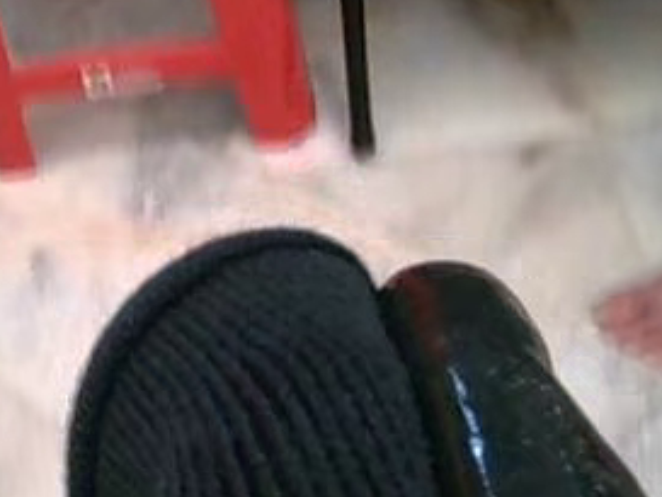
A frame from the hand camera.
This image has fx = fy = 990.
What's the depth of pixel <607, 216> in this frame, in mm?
about 916 millimeters
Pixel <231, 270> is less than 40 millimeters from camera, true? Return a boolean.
false
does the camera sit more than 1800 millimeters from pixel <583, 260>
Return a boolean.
false
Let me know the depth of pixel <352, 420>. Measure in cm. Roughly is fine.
about 6 centimeters
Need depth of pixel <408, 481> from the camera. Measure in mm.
about 62 millimeters
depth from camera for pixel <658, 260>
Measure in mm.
about 893 millimeters
